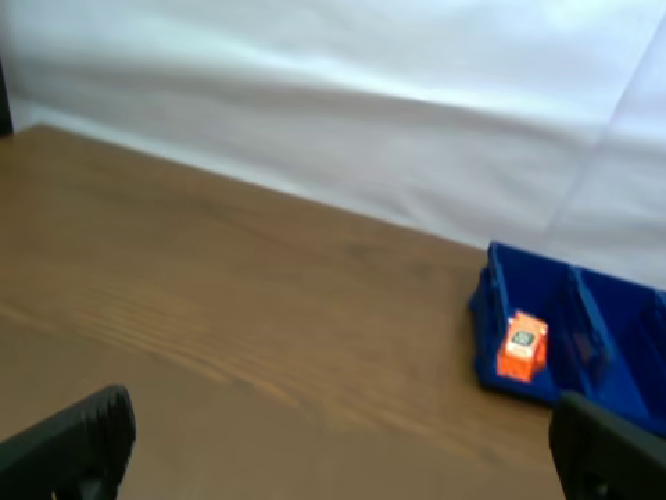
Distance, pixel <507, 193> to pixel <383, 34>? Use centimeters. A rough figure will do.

26

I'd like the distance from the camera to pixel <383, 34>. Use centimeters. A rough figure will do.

54

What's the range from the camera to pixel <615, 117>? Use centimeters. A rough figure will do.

53

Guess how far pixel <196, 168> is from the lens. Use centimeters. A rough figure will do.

69

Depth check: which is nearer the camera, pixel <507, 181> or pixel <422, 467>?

pixel <422, 467>

